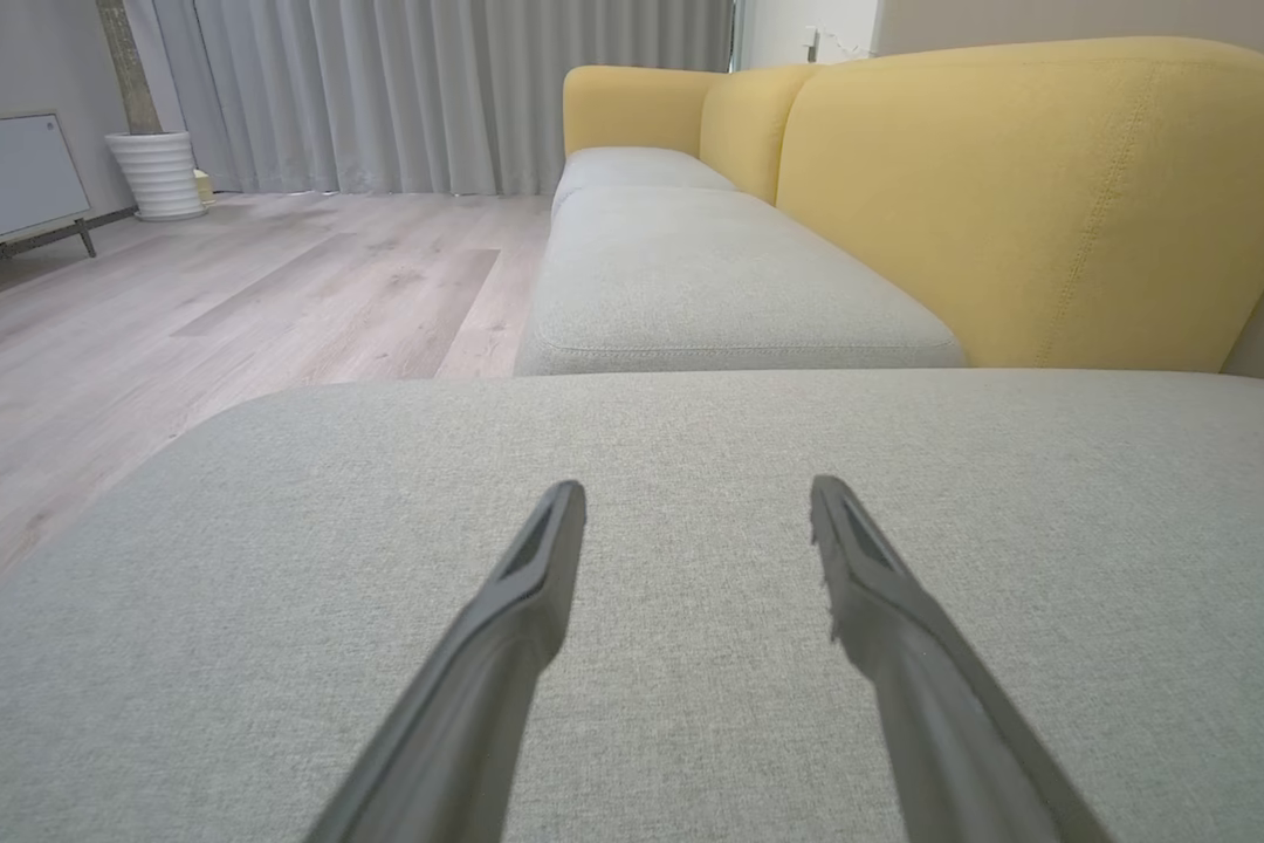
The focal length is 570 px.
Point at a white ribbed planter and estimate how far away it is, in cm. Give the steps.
Position in the image: (156, 156)
Edges: (128, 181), (193, 166)
Size in the image = sqrt((193 - 128)^2 + (181 - 166)^2) = 67 px
Physical size: about 27.6 cm
Distance from the camera = focal length * physical size / size in the image = 570 * 27.6 / 67 = 234.8 cm
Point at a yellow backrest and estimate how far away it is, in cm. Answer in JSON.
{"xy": [1060, 183], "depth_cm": 62.6}
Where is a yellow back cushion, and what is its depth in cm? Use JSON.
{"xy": [748, 101], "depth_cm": 179.8}
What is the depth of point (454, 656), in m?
0.069
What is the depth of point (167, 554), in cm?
28.2
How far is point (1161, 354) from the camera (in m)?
0.680
